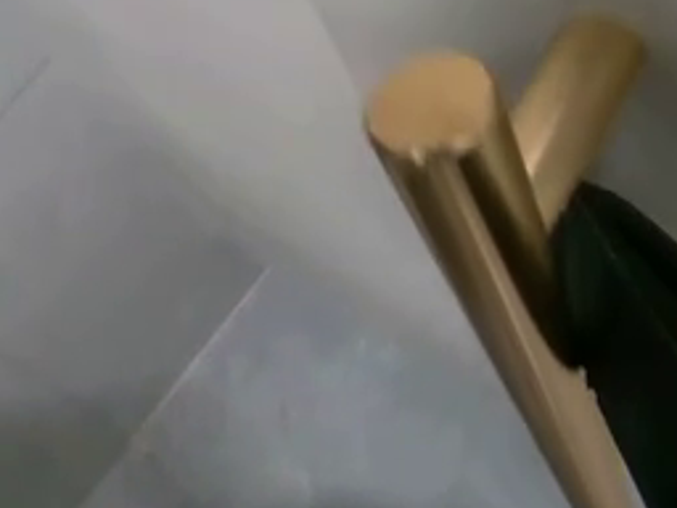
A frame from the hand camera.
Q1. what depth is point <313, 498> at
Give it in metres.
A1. 0.830

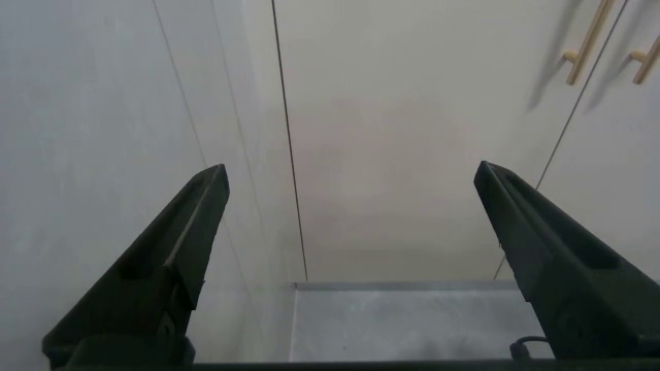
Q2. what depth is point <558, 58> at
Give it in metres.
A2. 0.403

